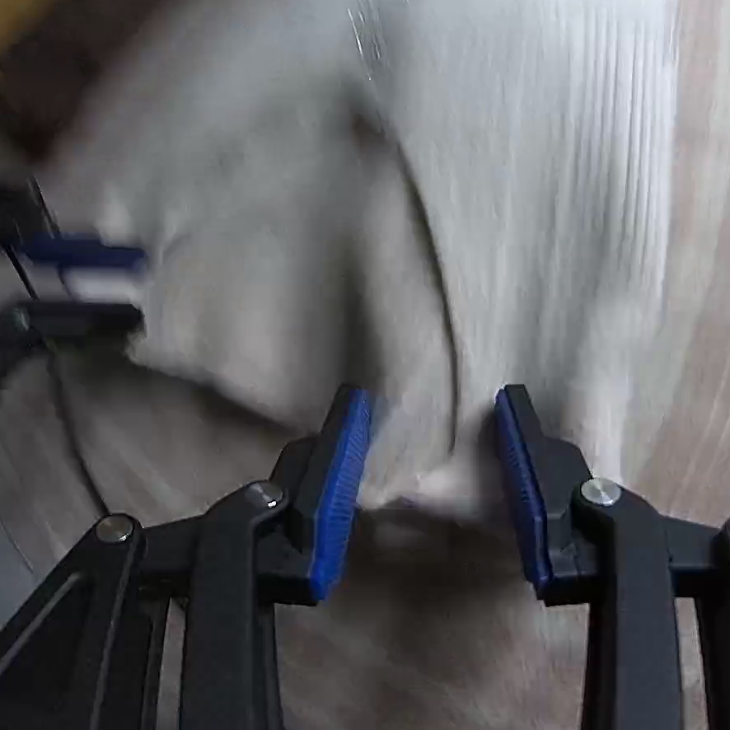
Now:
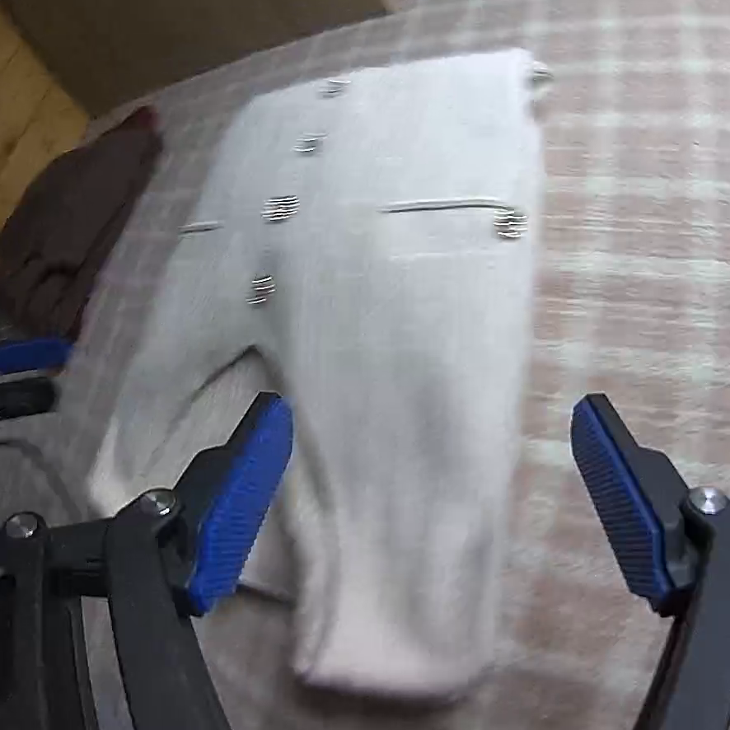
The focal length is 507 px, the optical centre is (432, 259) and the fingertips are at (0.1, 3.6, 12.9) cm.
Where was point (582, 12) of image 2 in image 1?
out of view
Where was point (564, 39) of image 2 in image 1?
out of view
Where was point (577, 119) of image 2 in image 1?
[704, 23]
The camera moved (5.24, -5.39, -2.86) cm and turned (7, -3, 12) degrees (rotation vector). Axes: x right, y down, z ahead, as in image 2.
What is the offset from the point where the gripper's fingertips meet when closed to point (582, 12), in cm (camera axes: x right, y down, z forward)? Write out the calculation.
In image 1: out of view, so can't triangulate
Estimated depth ≈ 26.8 cm
Right of the camera ≈ 9.0 cm
Down from the camera ≈ -14.8 cm
From the fingertips = (right, down, depth) - fingertips = (9.0, -14.8, 26.8) - (0.1, 3.6, 12.9) = (8.9, -18.4, 13.9) cm
If I closed now, would that point be between the fingertips? no
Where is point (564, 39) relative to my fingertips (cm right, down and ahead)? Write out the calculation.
In image 1: out of view, so can't triangulate
Estimated depth ≈ 26.3 cm
Right of the camera ≈ 7.6 cm
Down from the camera ≈ -12.6 cm
From the fingertips = (right, down, depth) - fingertips = (7.6, -12.6, 26.3) - (0.1, 3.6, 12.9) = (7.5, -16.2, 13.4) cm
If I closed now, would that point be between the fingertips? no
